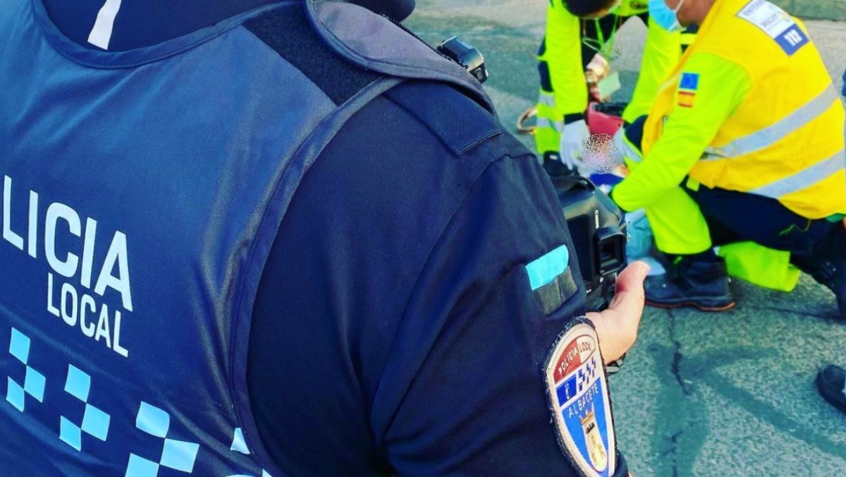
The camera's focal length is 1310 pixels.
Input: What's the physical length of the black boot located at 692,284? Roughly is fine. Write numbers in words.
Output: twenty-five centimetres
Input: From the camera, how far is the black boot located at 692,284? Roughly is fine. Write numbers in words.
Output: three hundred eighty-six centimetres
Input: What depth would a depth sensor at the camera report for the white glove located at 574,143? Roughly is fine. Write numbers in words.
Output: four hundred forty-two centimetres
